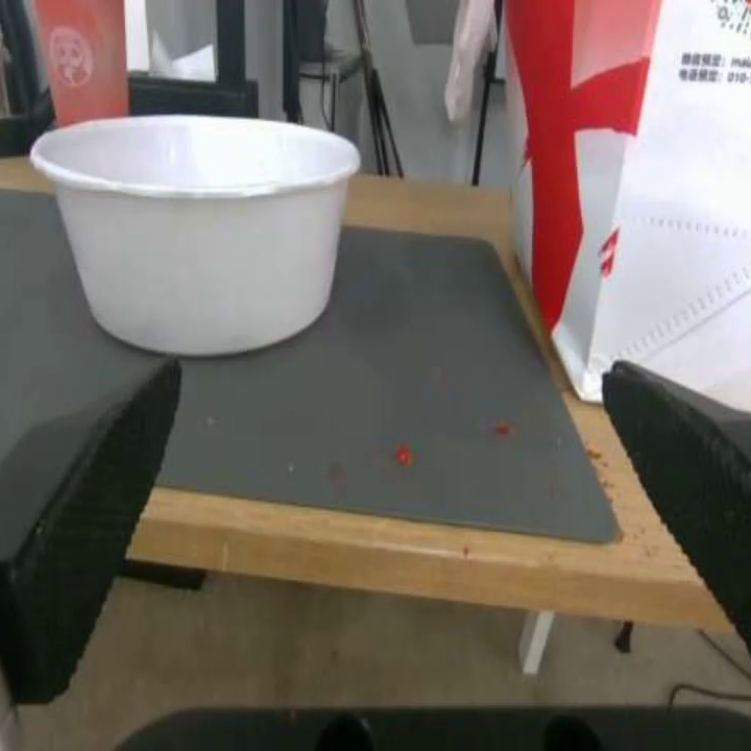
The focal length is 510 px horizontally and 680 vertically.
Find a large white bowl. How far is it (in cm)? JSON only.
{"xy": [196, 223], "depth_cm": 29.4}
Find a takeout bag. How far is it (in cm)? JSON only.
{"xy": [681, 188], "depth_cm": 29.1}
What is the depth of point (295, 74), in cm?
142.5
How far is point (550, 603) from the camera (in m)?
0.230
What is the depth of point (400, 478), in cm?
26.5
